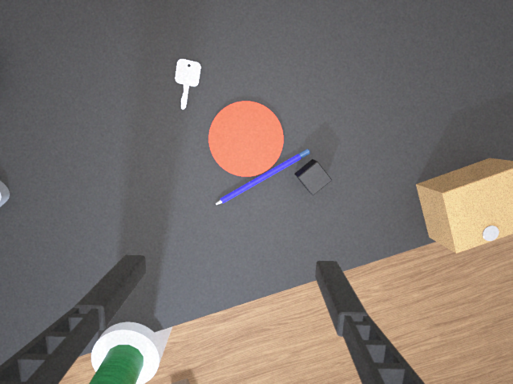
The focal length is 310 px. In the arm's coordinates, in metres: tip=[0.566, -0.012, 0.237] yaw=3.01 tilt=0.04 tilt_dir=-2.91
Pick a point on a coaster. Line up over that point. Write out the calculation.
Coaster: at (245, 138)
Where the gripper would land: (238, 181)
Error right in the picture ≈ 0.007 m
Error up in the picture ≈ 0.054 m
Picture right, in the arm's axes = (cos(yaw), sin(yaw)) = (cos(3.01), sin(3.01)) = (-0.991, 0.131)
Picture up, in the arm's axes = (-sin(yaw), cos(yaw)) = (-0.131, -0.991)
Move = error right × picture right + error up × picture up = 0.007 × (-0.991, 0.131) + 0.054 × (-0.131, -0.991) = (-0.014, -0.053) m
Target = tip + move = (0.566, -0.012) + (-0.014, -0.053) = (0.552, -0.065) m
Length of the move = √((-0.014)² + (-0.053)²) = 0.055 m
Lined up before moving (within 0.02 m)? 0.055 ≥ 0.02, so no
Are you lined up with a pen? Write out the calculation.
Pen: at (264, 176)
Where the gripper would land: (238, 181)
Error right in the picture ≈ 0.031 m
Error up in the picture ≈ 0.009 m
Picture right, in the arm's axes = (cos(yaw), sin(yaw)) = (cos(3.01), sin(3.01)) = (-0.991, 0.131)
Picture up, in the arm's axes = (-sin(yaw), cos(yaw)) = (-0.131, -0.991)
Move = error right × picture right + error up × picture up = 0.031 × (-0.991, 0.131) + 0.009 × (-0.131, -0.991) = (-0.032, -0.005) m
Target = tip + move = (0.566, -0.012) + (-0.032, -0.005) = (0.534, -0.017) m
Length of the move = √((-0.032)² + (-0.005)²) = 0.032 m
Lined up (within 0.02 m)? 0.032 ≥ 0.02, so no
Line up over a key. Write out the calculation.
Key: at (187, 77)
Where the gripper would land: (238, 181)
Error right in the picture ≈ -0.063 m
Error up in the picture ≈ 0.123 m
Picture right, in the arm's axes = (cos(yaw), sin(yaw)) = (cos(3.01), sin(3.01)) = (-0.991, 0.131)
Picture up, in the arm's axes = (-sin(yaw), cos(yaw)) = (-0.131, -0.991)
Move = error right × picture right + error up × picture up = -0.063 × (-0.991, 0.131) + 0.123 × (-0.131, -0.991) = (0.046, -0.130) m
Target = tip + move = (0.566, -0.012) + (0.046, -0.130) = (0.612, -0.142) m
Length of the move = √(0.046² + (-0.130)²) = 0.138 m
Lined up before moving (within 0.02 m)? 0.138 ≥ 0.02, so no
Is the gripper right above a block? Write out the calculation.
Block: at (313, 177)
Where the gripper would land: (238, 181)
Error right in the picture ≈ 0.087 m
Error up in the picture ≈ 0.013 m
Picture right, in the arm's axes = (cos(yaw), sin(yaw)) = (cos(3.01), sin(3.01)) = (-0.991, 0.131)
Picture up, in the arm's axes = (-sin(yaw), cos(yaw)) = (-0.131, -0.991)
Move = error right × picture right + error up × picture up = 0.087 × (-0.991, 0.131) + 0.013 × (-0.131, -0.991) = (-0.088, -0.001) m
Target = tip + move = (0.566, -0.012) + (-0.088, -0.001) = (0.478, -0.013) m
Length of the move = √((-0.088)² + (-0.001)²) = 0.088 m
Lined up (within 0.02 m)? 0.088 ≥ 0.02, so no
